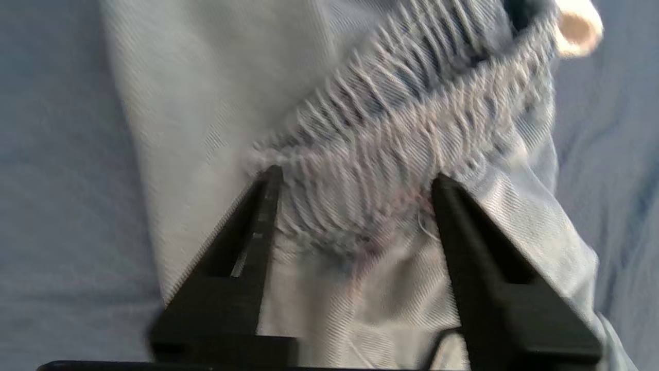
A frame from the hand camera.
Looking at this photo, what's the depth of the spot at pixel <374, 188> in cm? Round it. Leave out the unit.
12
So which is further, the gathered waistband at <391, 129> or the spot at pixel <619, 92>?
spot at pixel <619, 92>
What is the Euclidean distance between the spot at pixel <94, 42> and the gathered waistband at <391, 129> in cm? Round it. Leave out the unit.
11
